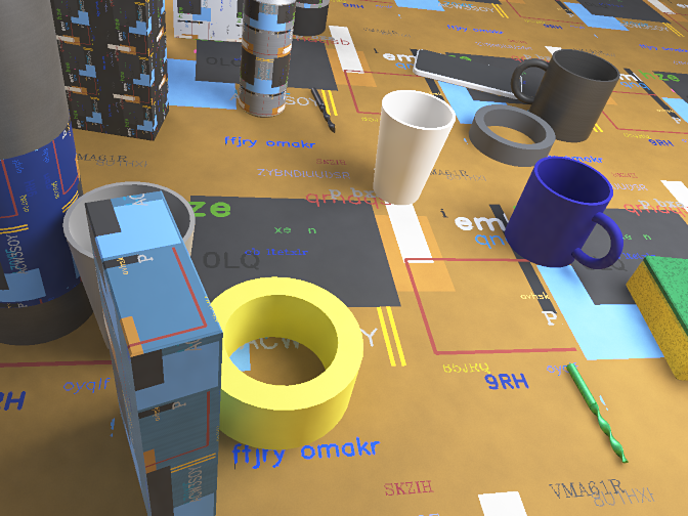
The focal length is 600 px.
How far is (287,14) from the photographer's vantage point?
59.9 cm

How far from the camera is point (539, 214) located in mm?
540

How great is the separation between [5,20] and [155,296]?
0.507ft

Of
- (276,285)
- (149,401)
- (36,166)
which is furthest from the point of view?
(276,285)

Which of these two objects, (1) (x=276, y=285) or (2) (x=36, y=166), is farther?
(1) (x=276, y=285)

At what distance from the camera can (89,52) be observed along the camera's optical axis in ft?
1.791

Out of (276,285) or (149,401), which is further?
(276,285)

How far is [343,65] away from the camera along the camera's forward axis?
0.804 m

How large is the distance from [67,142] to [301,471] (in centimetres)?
24.7

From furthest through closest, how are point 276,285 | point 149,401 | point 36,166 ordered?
1. point 276,285
2. point 36,166
3. point 149,401

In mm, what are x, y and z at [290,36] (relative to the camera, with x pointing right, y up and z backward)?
(-56, 232, -622)

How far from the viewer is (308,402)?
1.191 feet

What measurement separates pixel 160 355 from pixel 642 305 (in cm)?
46.3

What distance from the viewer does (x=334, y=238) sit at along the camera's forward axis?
21.58 inches

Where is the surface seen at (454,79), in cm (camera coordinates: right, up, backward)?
(14.9, 24.2, -81.0)

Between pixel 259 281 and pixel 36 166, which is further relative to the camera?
pixel 259 281

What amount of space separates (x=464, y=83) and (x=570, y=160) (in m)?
0.287

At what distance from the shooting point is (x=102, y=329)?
400 millimetres

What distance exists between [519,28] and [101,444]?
0.929 m

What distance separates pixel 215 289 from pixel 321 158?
0.723 ft

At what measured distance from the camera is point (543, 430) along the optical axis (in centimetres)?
43.4

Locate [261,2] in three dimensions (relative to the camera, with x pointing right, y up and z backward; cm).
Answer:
(-8.1, 25.0, -58.4)

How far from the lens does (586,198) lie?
576 millimetres
